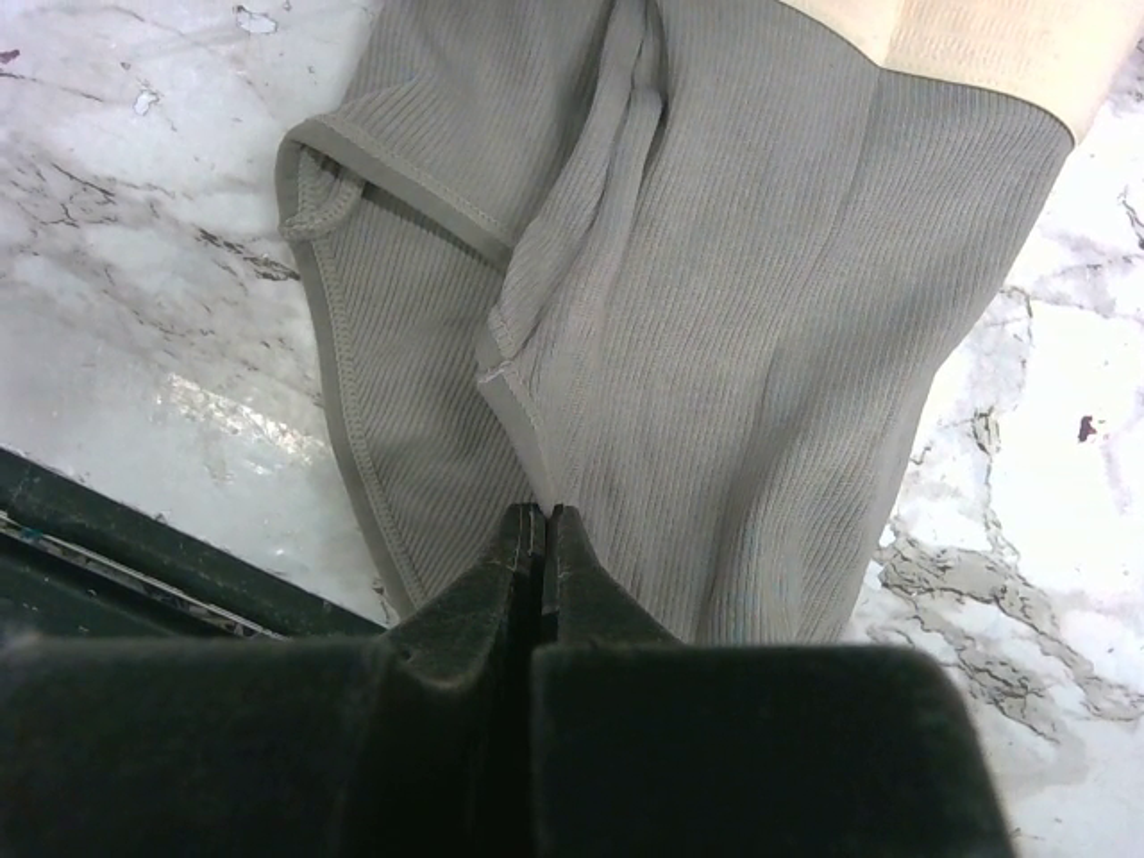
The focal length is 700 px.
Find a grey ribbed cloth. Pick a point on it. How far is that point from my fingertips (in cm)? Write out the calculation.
Where the fingertips would meet: pixel (550, 526), depth ~ 14.9 cm
Grey ribbed cloth: pixel (649, 263), depth ~ 16.7 cm
Ahead = object depth - fingertip depth = 16.7 - 14.9 = 1.8 cm
Right of the fingertips ~ 2.3 cm
Down from the fingertips ~ -6.0 cm
Total distance = sqrt(ahead**2 + right**2 + down**2) = sqrt(1.8**2 + 2.3**2 + (-6.0)**2) = 6.7 cm
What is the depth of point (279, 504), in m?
0.172
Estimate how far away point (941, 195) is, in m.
0.166
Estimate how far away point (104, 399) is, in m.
0.163
